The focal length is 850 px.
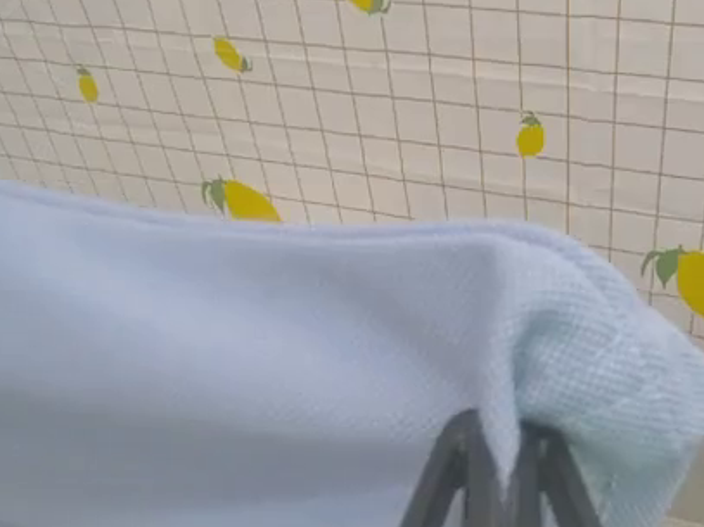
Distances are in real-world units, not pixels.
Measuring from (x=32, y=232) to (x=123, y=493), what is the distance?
5.0 cm

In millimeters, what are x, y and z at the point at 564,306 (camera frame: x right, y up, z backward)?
(26, -5, -104)

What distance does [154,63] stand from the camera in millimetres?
1098

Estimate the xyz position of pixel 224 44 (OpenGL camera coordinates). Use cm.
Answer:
(-13.9, 24.5, -102.9)

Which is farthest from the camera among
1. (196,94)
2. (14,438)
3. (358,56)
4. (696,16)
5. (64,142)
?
(64,142)

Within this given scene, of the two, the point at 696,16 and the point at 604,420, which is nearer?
the point at 604,420

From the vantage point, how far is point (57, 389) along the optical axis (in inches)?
6.17

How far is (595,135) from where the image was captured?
2.818ft

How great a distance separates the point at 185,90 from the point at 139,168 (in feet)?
0.56

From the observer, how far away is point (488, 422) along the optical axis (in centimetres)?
10.0

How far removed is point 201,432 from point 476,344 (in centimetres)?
5.6

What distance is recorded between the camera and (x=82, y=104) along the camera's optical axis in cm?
120.1

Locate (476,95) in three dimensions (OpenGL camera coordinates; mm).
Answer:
(132, 173, -903)

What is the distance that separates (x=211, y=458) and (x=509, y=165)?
81.8 centimetres

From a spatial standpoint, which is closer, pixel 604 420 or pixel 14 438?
pixel 604 420

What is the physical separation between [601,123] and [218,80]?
1.510 feet

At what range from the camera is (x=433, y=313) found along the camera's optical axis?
118 millimetres

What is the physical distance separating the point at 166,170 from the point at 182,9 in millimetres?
241

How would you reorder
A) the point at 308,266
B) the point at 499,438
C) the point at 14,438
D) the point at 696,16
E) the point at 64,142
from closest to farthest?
the point at 499,438
the point at 308,266
the point at 14,438
the point at 696,16
the point at 64,142

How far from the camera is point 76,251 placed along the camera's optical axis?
6.10 inches

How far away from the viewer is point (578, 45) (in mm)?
821

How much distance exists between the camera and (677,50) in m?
0.78

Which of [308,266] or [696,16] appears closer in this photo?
[308,266]
